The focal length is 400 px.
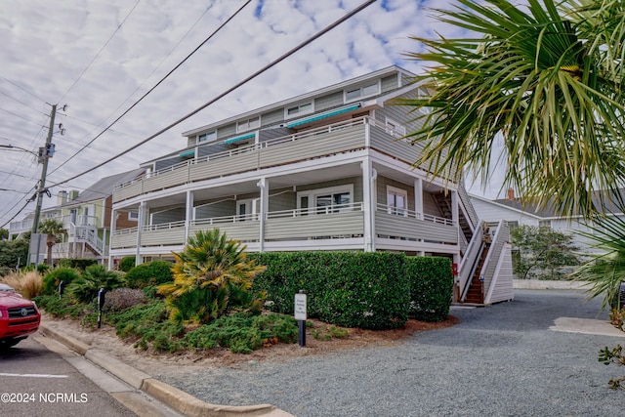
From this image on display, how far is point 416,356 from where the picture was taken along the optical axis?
7.58m

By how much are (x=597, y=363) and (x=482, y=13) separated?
21.3ft

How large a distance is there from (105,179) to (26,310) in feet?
144

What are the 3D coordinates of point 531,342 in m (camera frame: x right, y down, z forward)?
(4.93, 3.01, 9.00)

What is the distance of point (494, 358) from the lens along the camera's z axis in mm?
7309

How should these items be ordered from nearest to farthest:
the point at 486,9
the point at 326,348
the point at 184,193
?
the point at 486,9, the point at 326,348, the point at 184,193

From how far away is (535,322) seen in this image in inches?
483

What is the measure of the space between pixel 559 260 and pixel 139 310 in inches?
1145

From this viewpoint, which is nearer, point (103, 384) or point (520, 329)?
point (103, 384)

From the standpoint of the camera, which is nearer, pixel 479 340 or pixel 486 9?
pixel 486 9

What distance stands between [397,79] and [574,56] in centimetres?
1751

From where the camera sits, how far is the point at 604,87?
12.6 ft

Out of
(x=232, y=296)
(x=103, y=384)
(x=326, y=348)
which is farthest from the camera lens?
(x=232, y=296)

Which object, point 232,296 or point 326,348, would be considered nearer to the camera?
point 326,348

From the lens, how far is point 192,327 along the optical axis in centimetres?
949

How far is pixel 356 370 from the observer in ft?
21.5

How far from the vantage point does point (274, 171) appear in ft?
55.0

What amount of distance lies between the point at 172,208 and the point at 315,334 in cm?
1965

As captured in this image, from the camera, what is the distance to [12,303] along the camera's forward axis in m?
8.10

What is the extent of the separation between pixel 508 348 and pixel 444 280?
430 cm

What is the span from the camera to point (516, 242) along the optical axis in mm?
30406

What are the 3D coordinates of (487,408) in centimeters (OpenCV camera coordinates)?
(209, 238, 477)

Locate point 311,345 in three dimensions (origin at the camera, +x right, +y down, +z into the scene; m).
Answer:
(-0.03, 2.90, 8.50)
